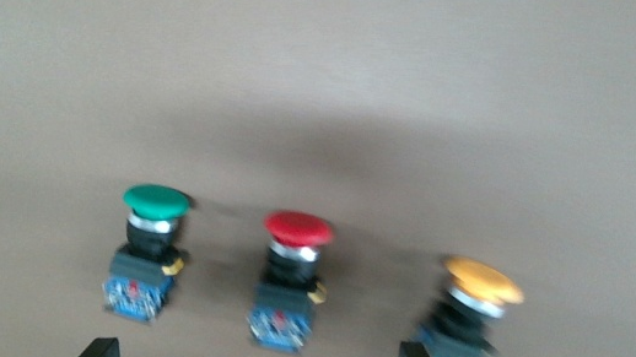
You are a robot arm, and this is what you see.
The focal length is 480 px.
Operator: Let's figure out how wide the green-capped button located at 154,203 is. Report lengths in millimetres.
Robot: 37 mm wide.
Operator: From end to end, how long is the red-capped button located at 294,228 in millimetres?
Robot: Best guess, 38 mm.
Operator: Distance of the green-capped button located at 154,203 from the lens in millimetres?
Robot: Roughly 277 mm.
